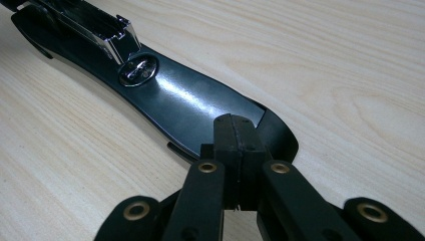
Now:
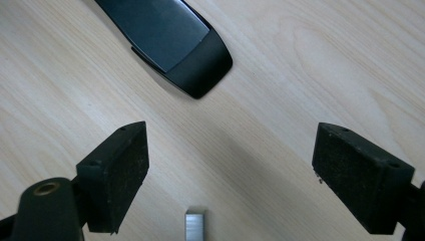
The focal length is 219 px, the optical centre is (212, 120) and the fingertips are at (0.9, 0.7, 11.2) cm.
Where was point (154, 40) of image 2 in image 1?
[199, 132]
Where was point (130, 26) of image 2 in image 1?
[168, 119]
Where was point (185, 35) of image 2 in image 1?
[238, 121]
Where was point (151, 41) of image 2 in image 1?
[196, 133]
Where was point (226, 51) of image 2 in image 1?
[289, 131]
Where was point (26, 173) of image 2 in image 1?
out of view
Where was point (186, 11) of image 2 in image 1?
[233, 95]
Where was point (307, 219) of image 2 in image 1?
out of view
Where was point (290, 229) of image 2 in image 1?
out of view
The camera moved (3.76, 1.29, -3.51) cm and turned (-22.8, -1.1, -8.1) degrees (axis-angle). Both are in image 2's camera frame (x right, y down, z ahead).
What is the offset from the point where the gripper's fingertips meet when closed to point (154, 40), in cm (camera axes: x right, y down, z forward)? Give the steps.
In image 1: (199, 132)
Lens distortion: small
With the camera's turn undone = (199, 132) rotated by (22.8, 1.1, 8.1) degrees = (207, 40)
Disparity in x = 207 − 154 = 53 px
Pixels from centre = 207 − 212 = -5 px
Depth = (focal length × move right − pixels from centre × move ahead) ÷ disparity = (219 × 3.76 − (-5) × (-3.51)) ÷ 53 = (823.44 − 17.55) ÷ 53 = 805.89 ÷ 53 = 15.2 cm
Right of the camera = (x − centre x) × depth ÷ focal length = (154 − 212) × 15.2 ÷ 219 = -4.0 cm
Down from the camera = (y − centre y) × depth ÷ focal length = (40 − 120) × 15.2 ÷ 219 = -5.6 cm
Offset = (right, down, depth) − fingertips = (-4.0, -5.6, 15.2) − (0.9, 0.7, 11.2) = (-4.9, -6.3, 4.0) cm
Would the fingertips close on that exact spot? no
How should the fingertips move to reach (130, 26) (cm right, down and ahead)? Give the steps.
In image 1: (168, 119)
Lens distortion: small
With the camera's turn undone = (168, 119) rotated by (22.8, 1.1, 8.1) degrees = (176, 20)
Disparity in x = 176 − 130 = 46 px
Pixels from centre = 176 − 212 = -36 px
Depth = (focal length × move right − pixels from centre × move ahead) ÷ disparity = (219 × 3.76 − (-36) × (-3.51)) ÷ 46 = (823.44 − 126.36) ÷ 46 = 697.08 ÷ 46 = 15.2 cm
Right of the camera = (x − centre x) × depth ÷ focal length = (130 − 212) × 15.2 ÷ 219 = -5.7 cm
Down from the camera = (y − centre y) × depth ÷ focal length = (26 − 120) × 15.2 ÷ 219 = -6.5 cm
Offset = (right, down, depth) − fingertips = (-5.7, -6.5, 15.2) − (0.9, 0.7, 11.2) = (-6.6, -7.2, 4.0) cm
Would the fingertips close on that exact spot? no
